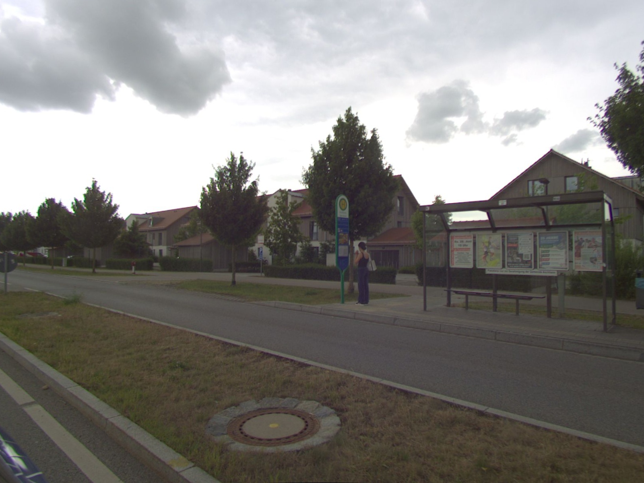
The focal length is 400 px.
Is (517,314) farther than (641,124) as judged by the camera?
Yes

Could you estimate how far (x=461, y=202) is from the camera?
906 centimetres

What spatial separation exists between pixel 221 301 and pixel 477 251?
7.53 meters

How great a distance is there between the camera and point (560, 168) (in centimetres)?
3295

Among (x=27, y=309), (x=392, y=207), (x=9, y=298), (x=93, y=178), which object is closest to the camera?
(x=27, y=309)

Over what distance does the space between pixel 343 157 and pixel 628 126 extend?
26.1ft

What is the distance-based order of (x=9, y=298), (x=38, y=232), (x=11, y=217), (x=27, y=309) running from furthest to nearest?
(x=11, y=217) > (x=38, y=232) > (x=9, y=298) > (x=27, y=309)

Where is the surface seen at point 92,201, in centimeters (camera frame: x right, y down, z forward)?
(-1864, -315, 3247)

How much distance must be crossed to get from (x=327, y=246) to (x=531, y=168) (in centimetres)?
1973

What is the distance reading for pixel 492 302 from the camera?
12368 millimetres

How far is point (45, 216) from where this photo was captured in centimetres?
3964

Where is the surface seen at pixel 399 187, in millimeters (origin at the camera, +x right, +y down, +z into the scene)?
(2772, -1888, 14395)

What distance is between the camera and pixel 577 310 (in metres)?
10.9

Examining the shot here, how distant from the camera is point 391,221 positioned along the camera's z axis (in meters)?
15.4

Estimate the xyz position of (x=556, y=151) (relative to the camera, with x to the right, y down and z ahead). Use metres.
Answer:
(18.87, -7.05, 32.42)

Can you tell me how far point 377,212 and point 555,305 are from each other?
19.5 ft

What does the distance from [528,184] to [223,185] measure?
27090 mm

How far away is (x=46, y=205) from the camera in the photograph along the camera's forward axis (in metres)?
40.9

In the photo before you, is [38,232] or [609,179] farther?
[38,232]

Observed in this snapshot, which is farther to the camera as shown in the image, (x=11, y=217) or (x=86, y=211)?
(x=11, y=217)

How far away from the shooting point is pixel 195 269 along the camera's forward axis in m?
32.9

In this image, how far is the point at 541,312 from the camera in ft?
35.3

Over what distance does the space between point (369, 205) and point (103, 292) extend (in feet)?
32.4
